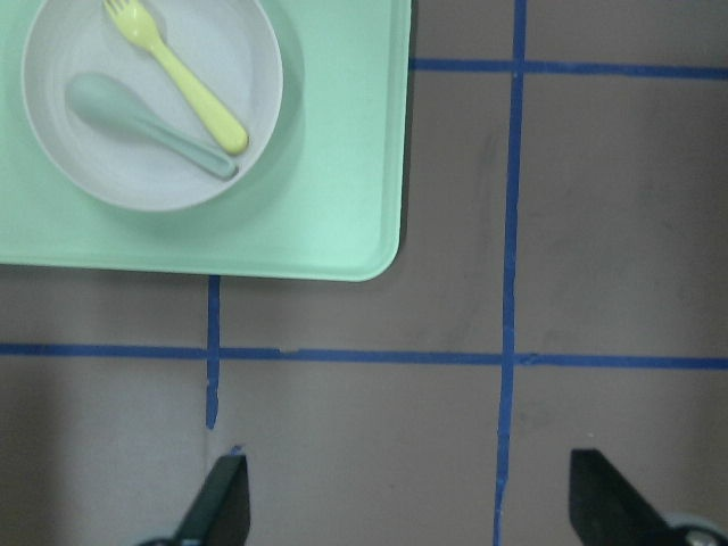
Please report the distance between the fingertips and the plate at pixel x=238, y=58. I need it in mm. A rough figure will do. Number only.
=> 362
